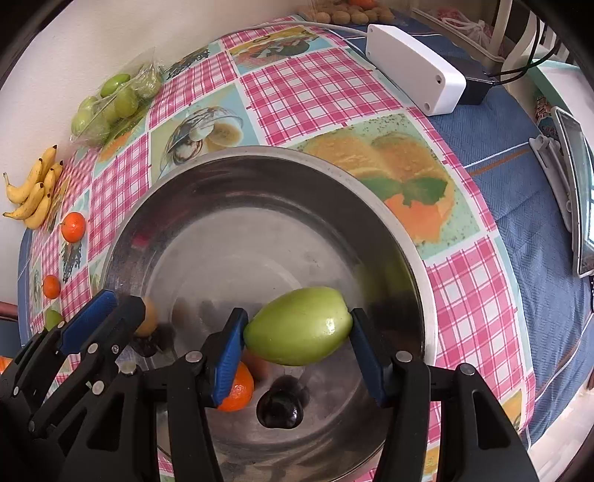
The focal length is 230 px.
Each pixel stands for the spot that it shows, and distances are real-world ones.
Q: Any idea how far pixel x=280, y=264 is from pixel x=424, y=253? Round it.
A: Somewhere around 9cm.
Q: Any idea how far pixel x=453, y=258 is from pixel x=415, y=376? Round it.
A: Somewhere around 10cm.
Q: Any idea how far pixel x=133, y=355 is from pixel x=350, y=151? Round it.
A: Somewhere around 24cm.
